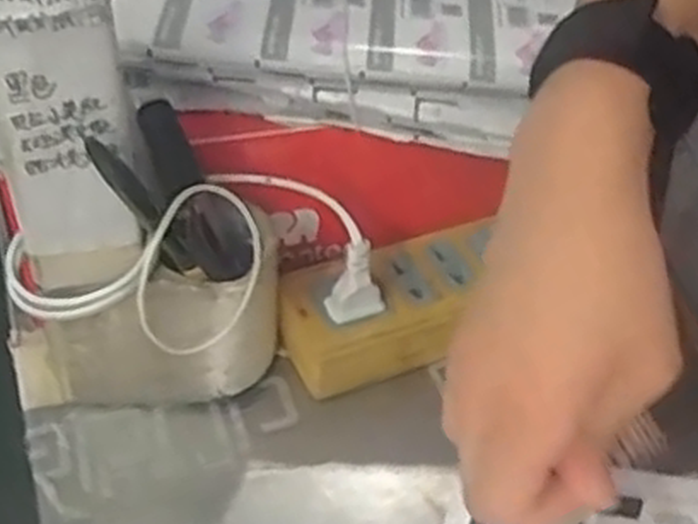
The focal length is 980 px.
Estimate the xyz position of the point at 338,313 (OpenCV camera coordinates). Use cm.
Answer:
(-0.4, 2.2, 43.2)

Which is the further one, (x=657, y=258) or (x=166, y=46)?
(x=166, y=46)

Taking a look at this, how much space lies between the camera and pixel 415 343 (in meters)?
0.44

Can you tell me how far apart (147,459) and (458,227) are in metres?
0.18

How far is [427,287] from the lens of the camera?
453 millimetres

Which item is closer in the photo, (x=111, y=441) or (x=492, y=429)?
(x=492, y=429)

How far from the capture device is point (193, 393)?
0.43 m

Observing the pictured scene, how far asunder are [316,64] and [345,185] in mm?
71

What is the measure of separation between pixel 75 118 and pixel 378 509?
0.647 feet

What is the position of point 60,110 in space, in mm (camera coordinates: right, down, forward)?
(-94, -49, 330)

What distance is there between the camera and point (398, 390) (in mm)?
457

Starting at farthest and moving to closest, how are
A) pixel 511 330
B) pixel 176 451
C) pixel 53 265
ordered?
pixel 176 451 → pixel 53 265 → pixel 511 330

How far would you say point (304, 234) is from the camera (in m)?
0.47

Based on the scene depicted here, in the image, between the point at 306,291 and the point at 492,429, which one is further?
the point at 306,291

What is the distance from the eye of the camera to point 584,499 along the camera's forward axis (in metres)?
0.31

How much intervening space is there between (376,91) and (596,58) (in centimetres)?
11.3

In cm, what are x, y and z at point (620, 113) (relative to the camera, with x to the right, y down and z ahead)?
(8.8, -4.8, 31.5)

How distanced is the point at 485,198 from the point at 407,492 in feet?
0.49

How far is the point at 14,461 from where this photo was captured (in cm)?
47.9

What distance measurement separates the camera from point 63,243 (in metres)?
0.37

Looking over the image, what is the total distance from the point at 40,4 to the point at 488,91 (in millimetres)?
187

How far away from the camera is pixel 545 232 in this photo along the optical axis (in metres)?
0.32

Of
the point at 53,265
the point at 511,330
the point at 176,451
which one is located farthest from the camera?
the point at 176,451
